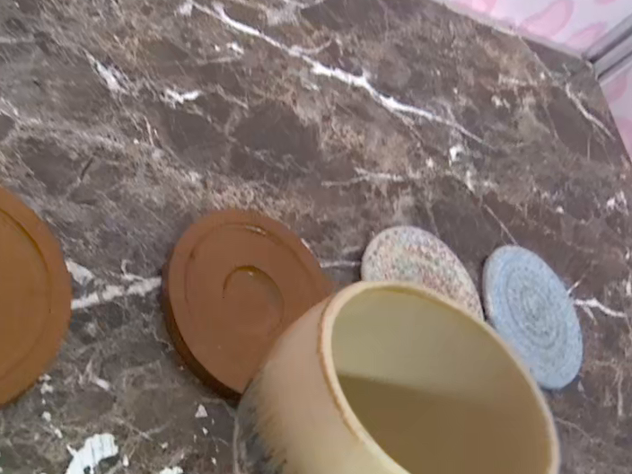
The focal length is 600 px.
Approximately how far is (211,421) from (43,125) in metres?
0.175

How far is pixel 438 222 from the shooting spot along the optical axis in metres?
0.486

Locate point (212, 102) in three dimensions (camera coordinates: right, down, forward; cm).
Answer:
(-7.1, -8.0, 39.9)

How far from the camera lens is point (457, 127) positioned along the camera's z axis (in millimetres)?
561

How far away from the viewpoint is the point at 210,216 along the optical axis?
1.127 ft

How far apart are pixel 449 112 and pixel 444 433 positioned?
0.366 meters

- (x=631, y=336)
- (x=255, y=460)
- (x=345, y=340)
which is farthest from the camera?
(x=631, y=336)

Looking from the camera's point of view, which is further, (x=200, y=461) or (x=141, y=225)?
(x=141, y=225)

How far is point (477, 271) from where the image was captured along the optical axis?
1.603 ft

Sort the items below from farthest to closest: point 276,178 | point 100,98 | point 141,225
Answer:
point 276,178 > point 100,98 > point 141,225

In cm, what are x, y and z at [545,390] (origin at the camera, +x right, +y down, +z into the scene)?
(16.5, 10.9, 47.4)

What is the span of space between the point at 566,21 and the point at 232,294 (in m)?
0.606

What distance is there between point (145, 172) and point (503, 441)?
0.229 metres

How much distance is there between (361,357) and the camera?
0.783ft

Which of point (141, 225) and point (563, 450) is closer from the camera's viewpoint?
point (141, 225)

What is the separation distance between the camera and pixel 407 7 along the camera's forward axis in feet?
1.962

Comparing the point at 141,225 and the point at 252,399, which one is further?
the point at 141,225

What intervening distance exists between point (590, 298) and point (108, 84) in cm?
43.7

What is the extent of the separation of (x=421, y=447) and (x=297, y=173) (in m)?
0.213

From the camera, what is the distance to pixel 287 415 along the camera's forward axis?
0.182 meters

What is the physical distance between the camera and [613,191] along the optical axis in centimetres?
68.2

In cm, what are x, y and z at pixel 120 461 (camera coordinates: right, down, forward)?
(-9.2, 9.9, 26.3)

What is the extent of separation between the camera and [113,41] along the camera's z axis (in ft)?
1.221
